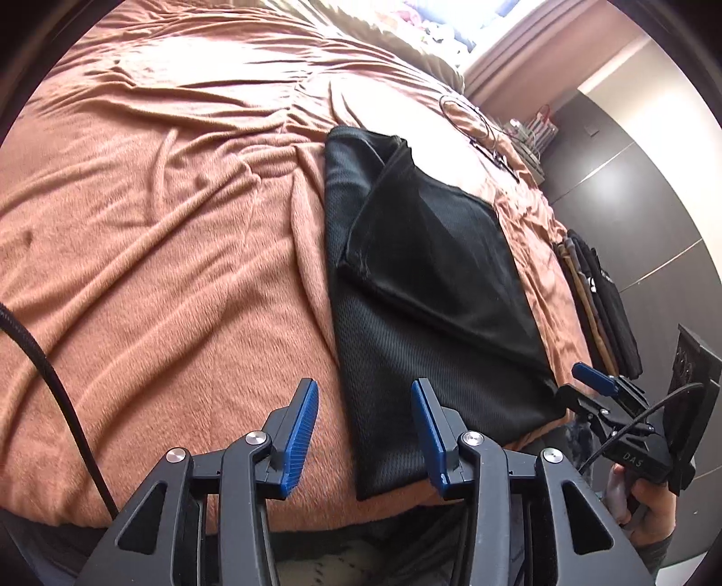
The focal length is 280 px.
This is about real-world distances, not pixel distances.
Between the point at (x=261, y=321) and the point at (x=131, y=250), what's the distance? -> Approximately 8.9 centimeters.
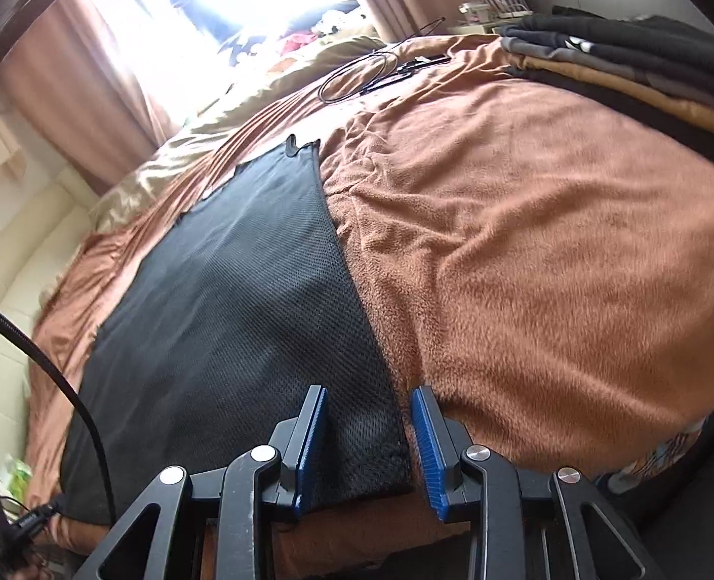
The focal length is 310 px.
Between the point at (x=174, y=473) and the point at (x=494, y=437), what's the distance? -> Approximately 10.7 centimeters.
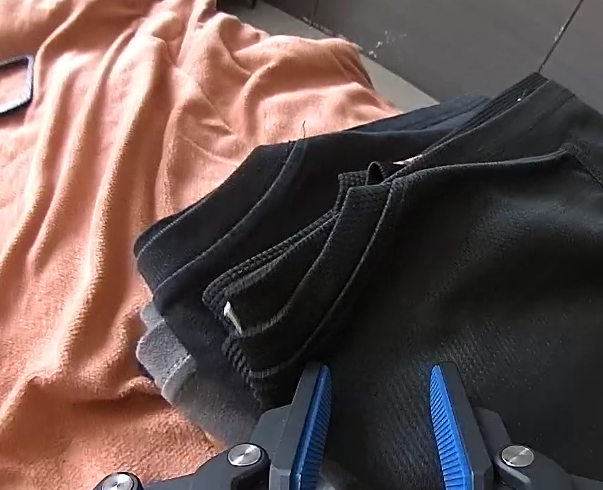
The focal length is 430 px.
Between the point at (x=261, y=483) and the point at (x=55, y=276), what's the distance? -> Approximately 17.6 centimeters.
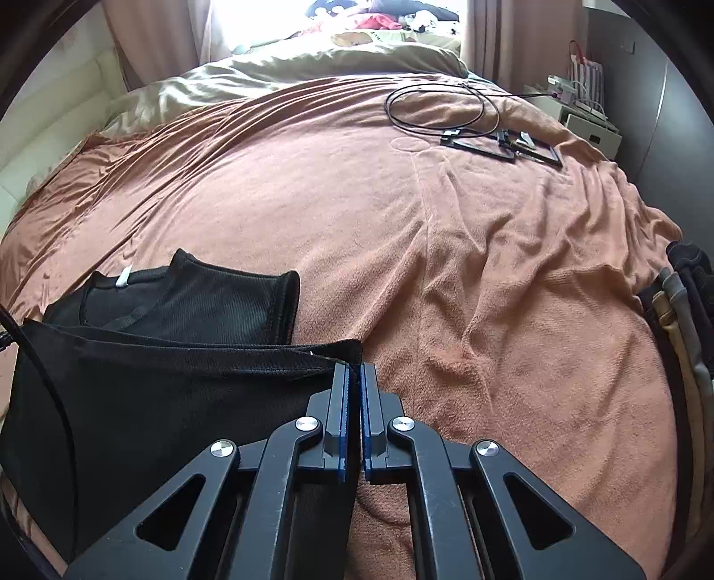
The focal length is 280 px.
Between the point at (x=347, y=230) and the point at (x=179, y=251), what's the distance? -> Approximately 17.7 centimeters.
